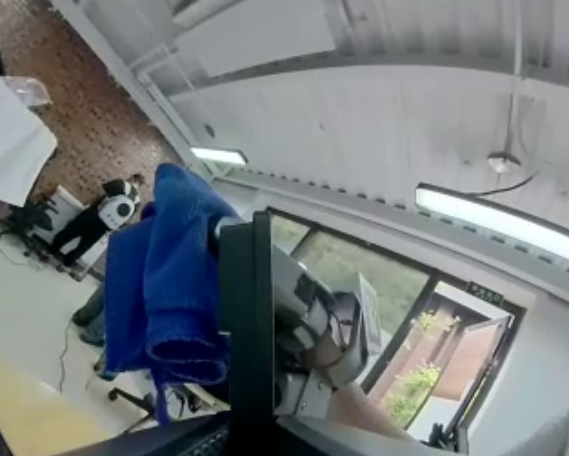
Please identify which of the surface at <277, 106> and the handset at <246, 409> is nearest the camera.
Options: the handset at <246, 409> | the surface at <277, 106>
the handset at <246, 409>
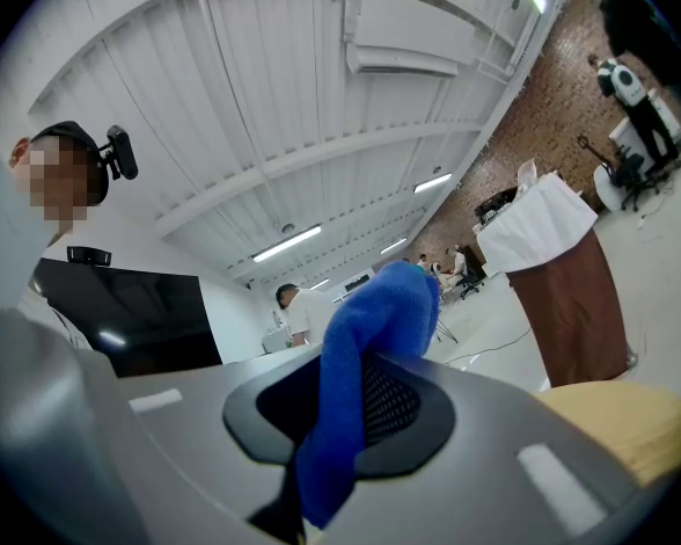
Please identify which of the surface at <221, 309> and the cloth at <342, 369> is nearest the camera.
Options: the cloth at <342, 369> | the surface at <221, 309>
the cloth at <342, 369>
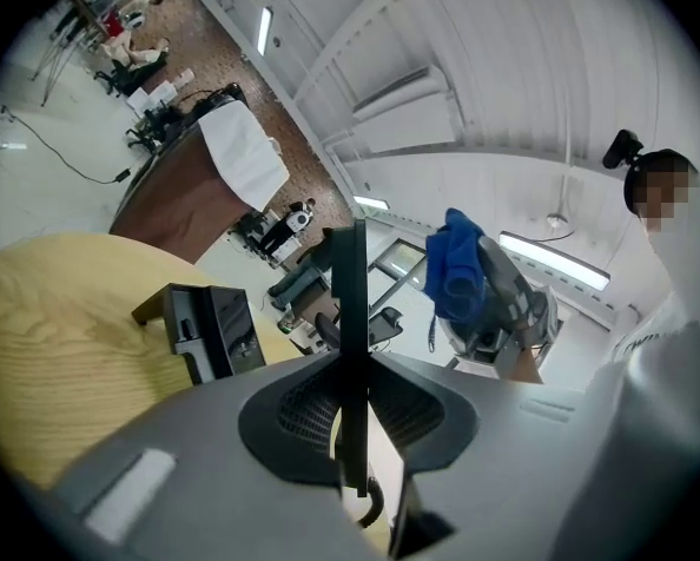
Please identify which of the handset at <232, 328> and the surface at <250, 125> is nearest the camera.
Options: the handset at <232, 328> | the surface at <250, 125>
the handset at <232, 328>
